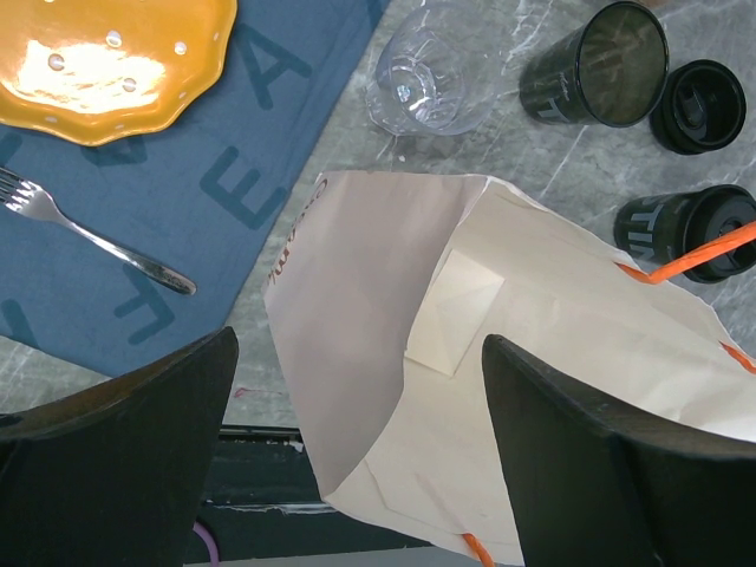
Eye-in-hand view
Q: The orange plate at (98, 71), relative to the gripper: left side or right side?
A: Left
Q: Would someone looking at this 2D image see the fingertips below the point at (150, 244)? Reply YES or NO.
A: YES
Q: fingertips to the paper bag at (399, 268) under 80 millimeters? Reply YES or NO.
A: YES
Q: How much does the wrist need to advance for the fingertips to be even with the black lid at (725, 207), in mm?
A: 223 millimeters
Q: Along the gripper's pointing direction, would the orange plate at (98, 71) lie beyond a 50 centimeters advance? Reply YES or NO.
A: NO
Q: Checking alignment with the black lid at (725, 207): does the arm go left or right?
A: Right
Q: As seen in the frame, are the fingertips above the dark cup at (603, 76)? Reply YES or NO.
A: NO
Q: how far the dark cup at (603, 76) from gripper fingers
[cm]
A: 38.7 centimeters
